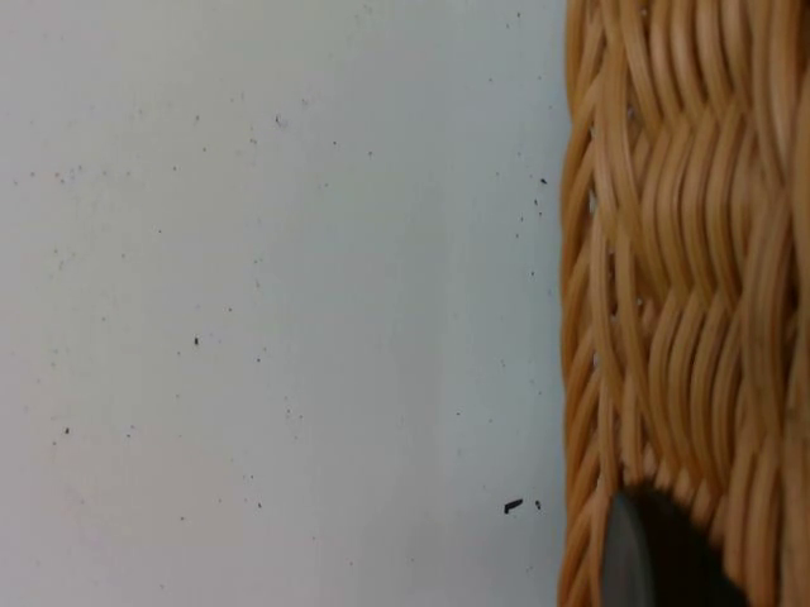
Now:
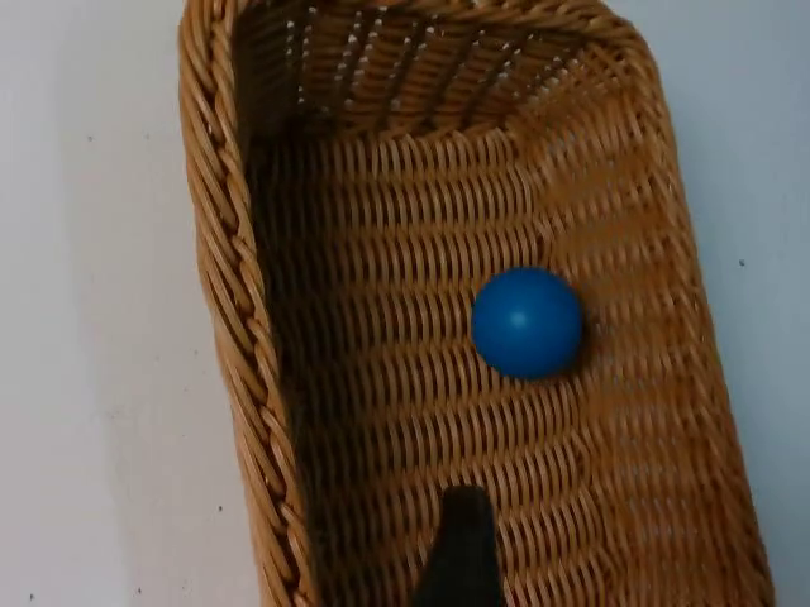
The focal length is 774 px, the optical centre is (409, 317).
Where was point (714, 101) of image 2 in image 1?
out of view
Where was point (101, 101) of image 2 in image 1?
out of view
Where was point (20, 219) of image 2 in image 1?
out of view
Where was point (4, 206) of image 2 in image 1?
out of view
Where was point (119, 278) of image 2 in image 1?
out of view
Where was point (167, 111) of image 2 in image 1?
out of view
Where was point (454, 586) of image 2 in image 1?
on the gripper
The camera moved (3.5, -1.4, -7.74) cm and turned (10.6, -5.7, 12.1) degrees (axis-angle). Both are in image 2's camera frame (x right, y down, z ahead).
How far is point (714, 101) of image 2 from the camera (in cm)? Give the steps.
Match in image 1: out of view, so can't triangulate
Estimated depth ≈ 44.6 cm
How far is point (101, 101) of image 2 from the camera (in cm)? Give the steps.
Match in image 1: out of view, so can't triangulate
Estimated depth ≈ 28.1 cm
